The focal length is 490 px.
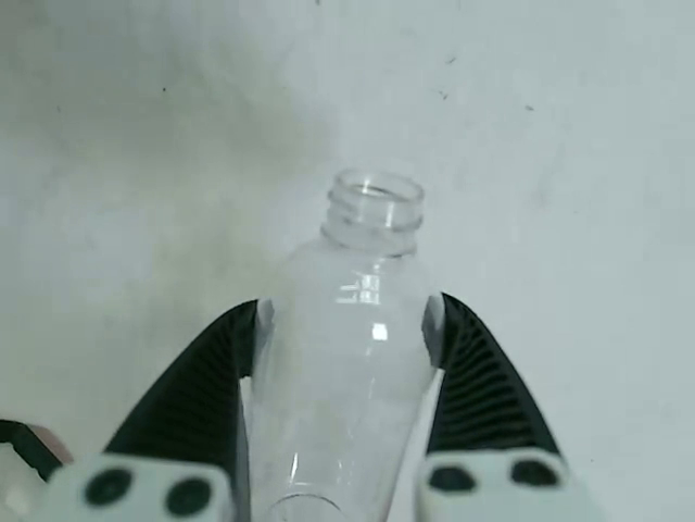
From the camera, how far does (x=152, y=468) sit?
7.6 centimetres

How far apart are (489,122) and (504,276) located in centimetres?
5.8

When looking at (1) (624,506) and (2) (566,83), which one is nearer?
(2) (566,83)

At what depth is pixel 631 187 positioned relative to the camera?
0.18 metres

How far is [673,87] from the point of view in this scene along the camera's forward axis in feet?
0.56

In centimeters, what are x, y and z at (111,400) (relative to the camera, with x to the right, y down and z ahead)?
(-9.9, 5.6, 19.7)

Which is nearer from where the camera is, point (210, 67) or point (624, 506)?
point (210, 67)

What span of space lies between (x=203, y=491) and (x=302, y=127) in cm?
12.3

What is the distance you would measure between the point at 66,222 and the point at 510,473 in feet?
0.55

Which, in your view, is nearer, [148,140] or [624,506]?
[148,140]

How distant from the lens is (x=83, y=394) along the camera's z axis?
195mm

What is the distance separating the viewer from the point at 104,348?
0.19m

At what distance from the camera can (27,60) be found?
15.6cm

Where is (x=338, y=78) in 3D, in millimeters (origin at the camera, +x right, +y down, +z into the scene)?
(-7, -61, 163)

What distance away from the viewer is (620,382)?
0.21 metres

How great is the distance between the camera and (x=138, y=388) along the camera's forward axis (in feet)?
0.64

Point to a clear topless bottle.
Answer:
[363,315]
